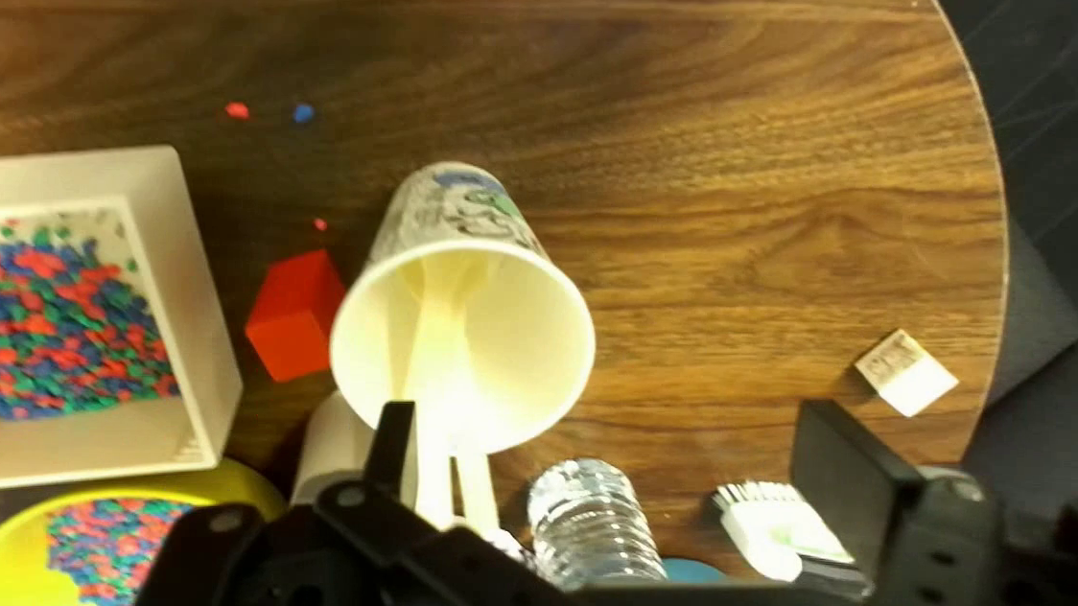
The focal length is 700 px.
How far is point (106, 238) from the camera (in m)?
0.314
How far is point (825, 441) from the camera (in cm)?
14.5
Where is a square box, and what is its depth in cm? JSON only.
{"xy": [204, 368], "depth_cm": 30.8}
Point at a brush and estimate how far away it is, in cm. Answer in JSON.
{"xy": [785, 530], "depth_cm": 41.4}
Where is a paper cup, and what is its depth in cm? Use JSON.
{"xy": [463, 340], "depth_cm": 27.5}
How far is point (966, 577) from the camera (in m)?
0.088
